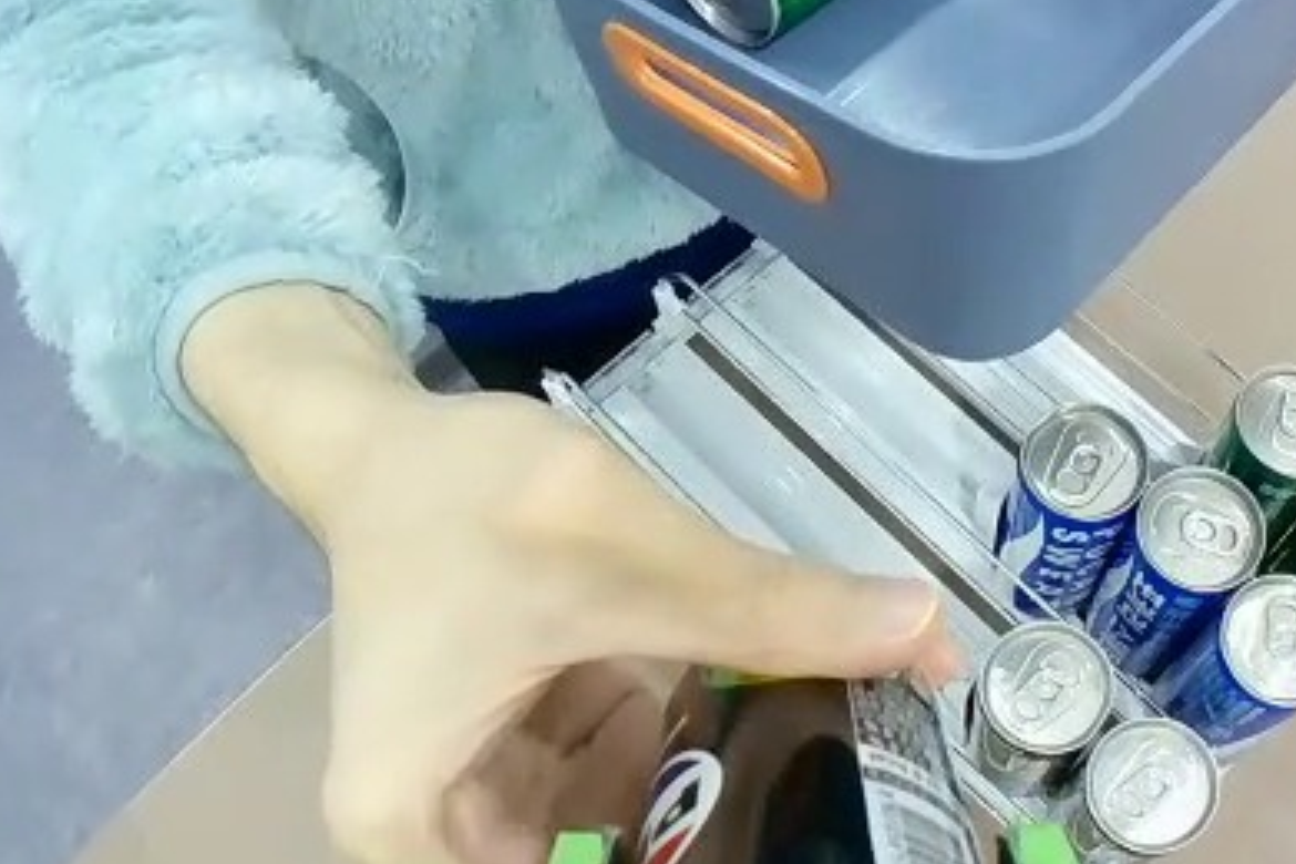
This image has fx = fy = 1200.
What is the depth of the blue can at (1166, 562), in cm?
46.9
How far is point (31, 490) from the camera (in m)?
1.630
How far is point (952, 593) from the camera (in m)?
0.585
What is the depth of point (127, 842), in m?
0.559
